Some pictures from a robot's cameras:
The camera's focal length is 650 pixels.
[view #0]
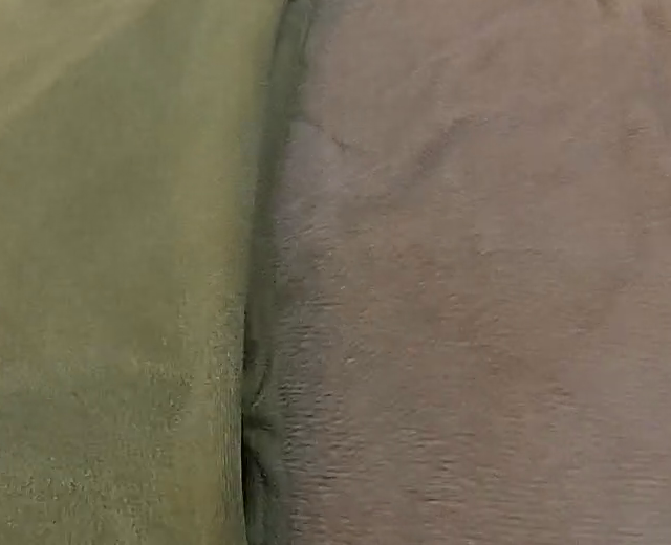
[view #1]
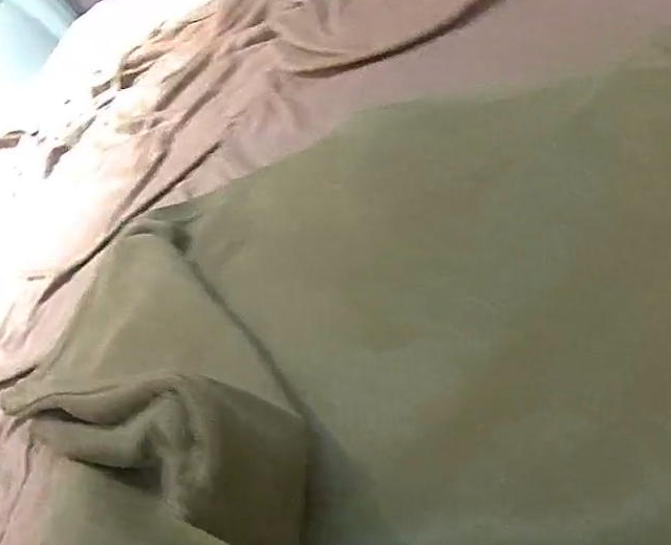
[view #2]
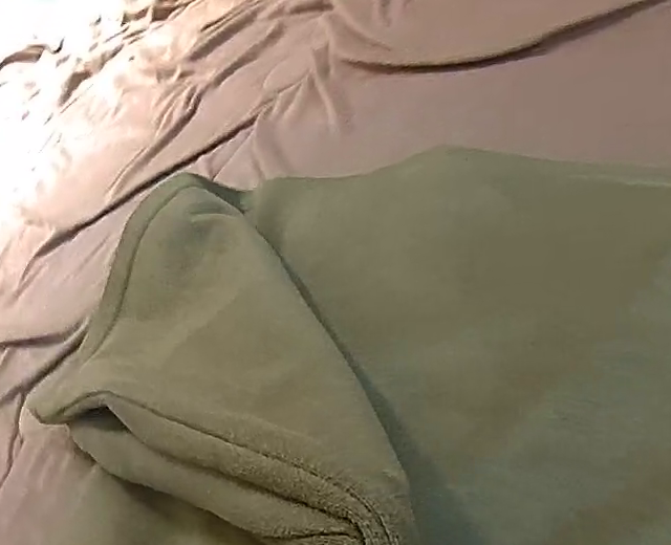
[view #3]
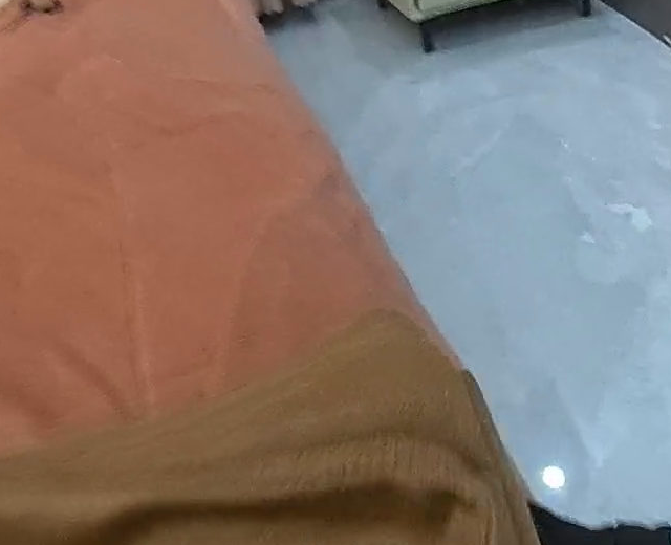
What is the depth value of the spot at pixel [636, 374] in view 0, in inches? About 6.0 inches
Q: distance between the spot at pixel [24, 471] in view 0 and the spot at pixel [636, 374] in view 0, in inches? About 6.1 inches
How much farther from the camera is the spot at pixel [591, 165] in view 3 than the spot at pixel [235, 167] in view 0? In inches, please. 33.5 inches
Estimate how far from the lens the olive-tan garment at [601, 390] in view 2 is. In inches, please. About 8.3 inches
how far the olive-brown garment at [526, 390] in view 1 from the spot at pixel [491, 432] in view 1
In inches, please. About 0.8 inches
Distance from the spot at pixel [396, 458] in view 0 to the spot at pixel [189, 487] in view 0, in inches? About 1.9 inches
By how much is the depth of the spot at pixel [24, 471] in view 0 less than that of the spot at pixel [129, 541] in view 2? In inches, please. 1.4 inches
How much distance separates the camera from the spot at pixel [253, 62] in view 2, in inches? About 24.2 inches
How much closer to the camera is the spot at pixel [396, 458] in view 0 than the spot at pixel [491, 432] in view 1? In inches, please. 2.7 inches
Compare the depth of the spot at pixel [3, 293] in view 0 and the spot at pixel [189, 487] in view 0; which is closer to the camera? The spot at pixel [189, 487] in view 0
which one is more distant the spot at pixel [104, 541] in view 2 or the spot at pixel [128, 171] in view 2 The spot at pixel [128, 171] in view 2
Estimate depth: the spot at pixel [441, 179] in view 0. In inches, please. About 7.6 inches
